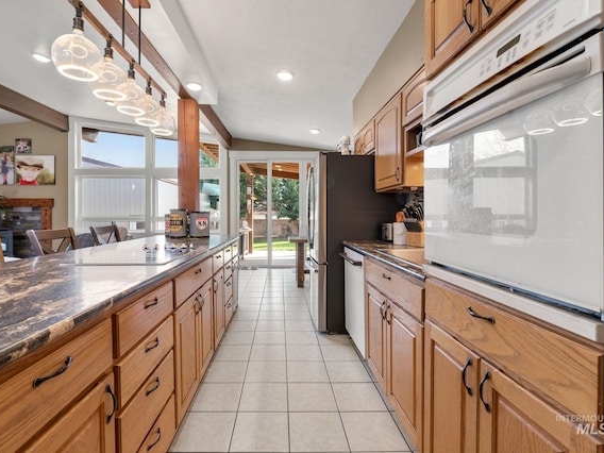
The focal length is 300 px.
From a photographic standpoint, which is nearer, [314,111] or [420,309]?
[420,309]

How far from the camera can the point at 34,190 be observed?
5.75 meters

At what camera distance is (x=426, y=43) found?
1.21 metres

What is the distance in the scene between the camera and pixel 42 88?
438 cm

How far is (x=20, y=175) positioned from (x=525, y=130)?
793cm

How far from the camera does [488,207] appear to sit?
0.81 m

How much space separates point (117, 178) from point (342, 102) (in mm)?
4818

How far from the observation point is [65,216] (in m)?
5.85

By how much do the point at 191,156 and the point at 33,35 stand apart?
6.39 feet

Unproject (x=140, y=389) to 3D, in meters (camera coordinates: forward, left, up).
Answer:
(0.99, 0.55, -0.56)

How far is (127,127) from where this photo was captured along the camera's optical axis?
234 inches

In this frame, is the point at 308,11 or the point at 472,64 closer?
the point at 472,64

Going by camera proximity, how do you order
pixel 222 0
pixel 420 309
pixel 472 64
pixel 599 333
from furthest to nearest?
1. pixel 222 0
2. pixel 420 309
3. pixel 472 64
4. pixel 599 333

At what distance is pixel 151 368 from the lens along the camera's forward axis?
107cm

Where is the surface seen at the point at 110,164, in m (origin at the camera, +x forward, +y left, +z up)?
(5.96, 3.95, 1.28)

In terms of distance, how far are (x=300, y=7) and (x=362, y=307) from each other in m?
2.20

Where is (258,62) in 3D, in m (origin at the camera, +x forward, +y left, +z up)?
(2.98, 0.44, 1.66)

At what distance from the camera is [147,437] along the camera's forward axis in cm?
104

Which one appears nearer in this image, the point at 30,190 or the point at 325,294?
the point at 325,294

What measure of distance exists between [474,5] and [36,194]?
7.58m

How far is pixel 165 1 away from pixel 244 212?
450cm

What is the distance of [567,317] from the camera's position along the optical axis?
23.5 inches

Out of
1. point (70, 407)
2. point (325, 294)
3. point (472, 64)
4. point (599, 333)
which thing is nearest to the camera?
point (599, 333)
